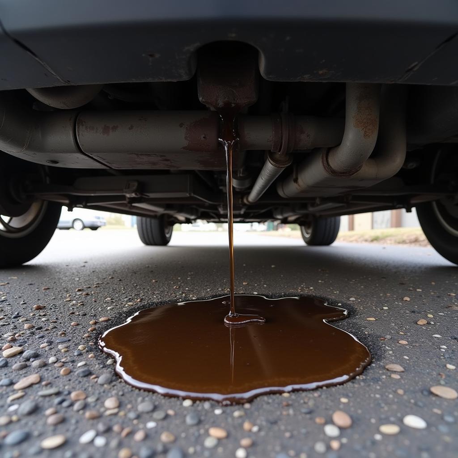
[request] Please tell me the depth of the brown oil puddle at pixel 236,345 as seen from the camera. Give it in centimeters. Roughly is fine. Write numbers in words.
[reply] forty-five centimetres
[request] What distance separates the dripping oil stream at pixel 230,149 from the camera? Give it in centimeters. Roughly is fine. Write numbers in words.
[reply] fifty-two centimetres
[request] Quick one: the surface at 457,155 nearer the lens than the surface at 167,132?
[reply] nope
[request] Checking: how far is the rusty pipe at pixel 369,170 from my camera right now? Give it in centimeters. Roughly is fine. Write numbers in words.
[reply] fifty-nine centimetres
